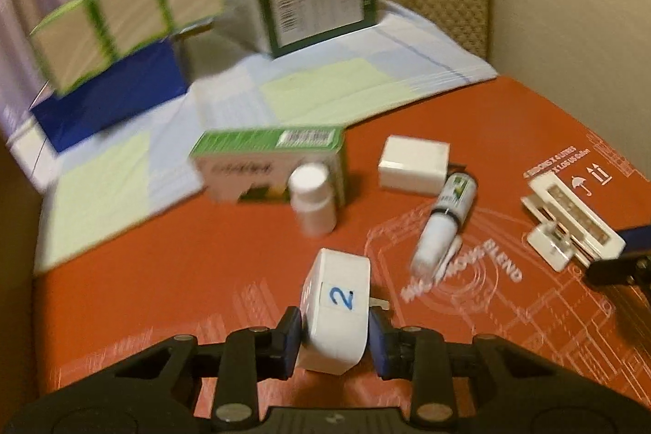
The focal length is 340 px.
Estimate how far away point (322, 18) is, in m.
0.444
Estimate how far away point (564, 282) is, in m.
0.201
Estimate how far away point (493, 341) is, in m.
0.089
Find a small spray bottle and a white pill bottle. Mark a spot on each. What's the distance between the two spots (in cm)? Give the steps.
Small spray bottle: at (442, 228), depth ~ 21.8 cm
White pill bottle: at (314, 201), depth ~ 22.3 cm
Difference in the image plane ~ 8.6 cm
Depth difference = 22.3 - 21.8 = 0.5 cm
Total distance = sqrt(difference in the image plane**2 + depth difference**2) = sqrt(8.6**2 + 0.5**2) = 8.6 cm
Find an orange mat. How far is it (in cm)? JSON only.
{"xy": [159, 269], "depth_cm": 24.2}
